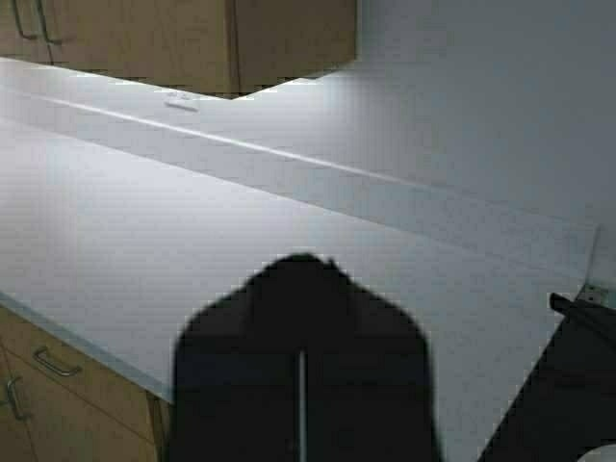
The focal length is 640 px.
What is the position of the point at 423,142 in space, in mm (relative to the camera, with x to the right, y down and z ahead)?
(213, -202, 1205)

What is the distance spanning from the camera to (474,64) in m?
1.090

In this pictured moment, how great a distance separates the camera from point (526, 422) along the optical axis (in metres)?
0.795

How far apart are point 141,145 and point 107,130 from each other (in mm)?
146

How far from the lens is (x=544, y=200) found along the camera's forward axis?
3.624ft

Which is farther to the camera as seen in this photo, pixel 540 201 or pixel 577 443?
pixel 540 201

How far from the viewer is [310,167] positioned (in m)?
1.394

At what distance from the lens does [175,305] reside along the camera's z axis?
1045 mm

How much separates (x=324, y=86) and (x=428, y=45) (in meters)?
0.246

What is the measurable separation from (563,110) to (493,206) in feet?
0.699

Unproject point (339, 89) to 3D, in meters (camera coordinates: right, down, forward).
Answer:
(0.058, -0.319, 1.274)

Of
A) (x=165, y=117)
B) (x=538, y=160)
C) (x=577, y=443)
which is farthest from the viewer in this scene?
(x=165, y=117)

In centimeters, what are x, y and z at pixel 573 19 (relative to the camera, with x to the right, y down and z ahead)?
(39.9, -35.0, 97.2)

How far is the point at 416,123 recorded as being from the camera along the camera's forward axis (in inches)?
47.18

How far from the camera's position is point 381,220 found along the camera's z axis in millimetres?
1332

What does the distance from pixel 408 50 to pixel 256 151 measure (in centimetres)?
45.8

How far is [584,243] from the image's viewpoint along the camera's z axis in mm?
1090

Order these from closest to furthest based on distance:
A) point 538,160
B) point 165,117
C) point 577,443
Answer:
point 577,443, point 538,160, point 165,117

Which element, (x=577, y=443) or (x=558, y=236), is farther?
(x=558, y=236)

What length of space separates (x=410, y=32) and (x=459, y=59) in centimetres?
10.4

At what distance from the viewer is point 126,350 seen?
938 millimetres

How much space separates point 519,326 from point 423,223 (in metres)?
0.341

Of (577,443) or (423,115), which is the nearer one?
(577,443)
